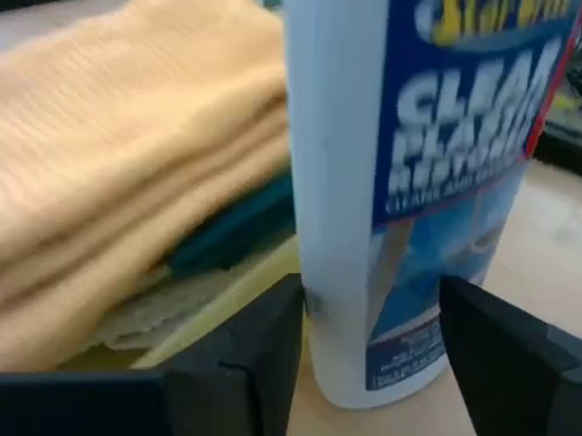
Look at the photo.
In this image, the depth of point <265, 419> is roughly 3 inches.
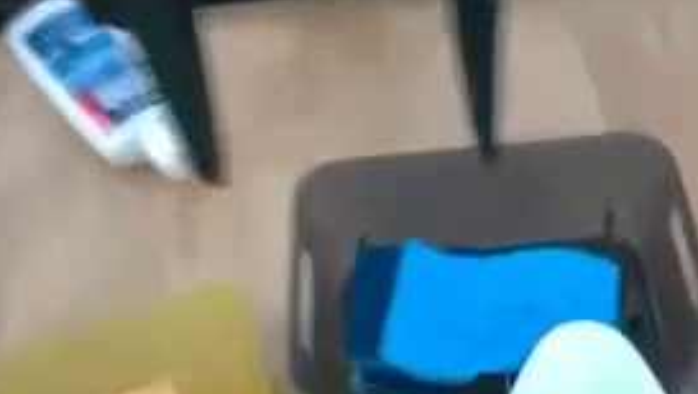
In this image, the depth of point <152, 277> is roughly 20 inches.
